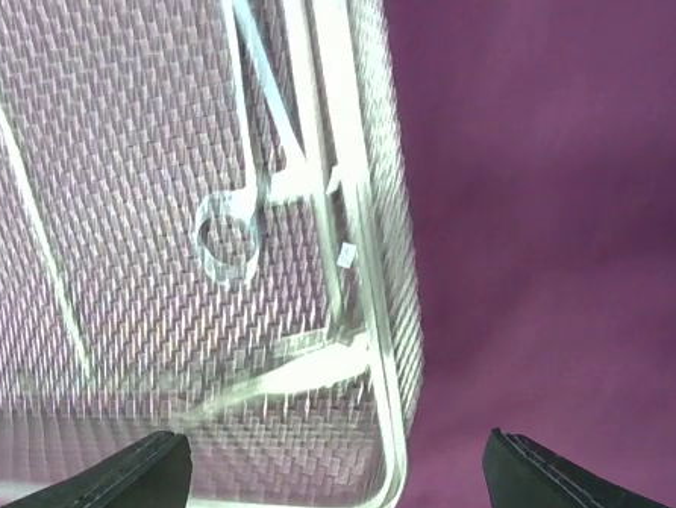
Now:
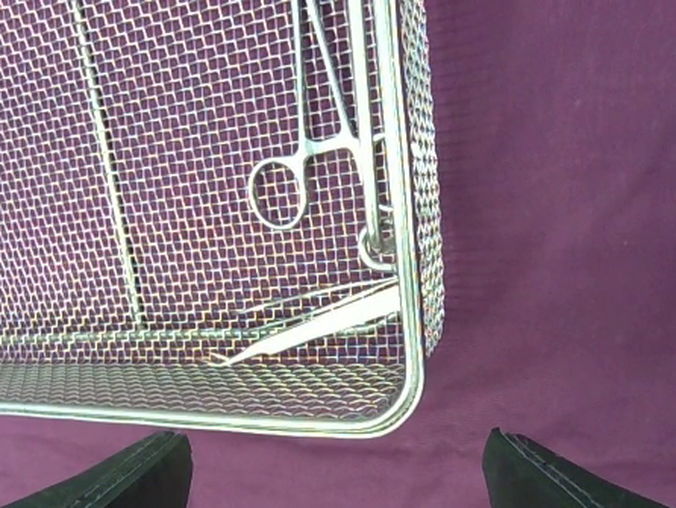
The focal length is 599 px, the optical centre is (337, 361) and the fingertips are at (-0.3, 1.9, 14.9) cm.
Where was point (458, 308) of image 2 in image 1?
[436, 361]
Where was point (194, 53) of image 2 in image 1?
[115, 66]
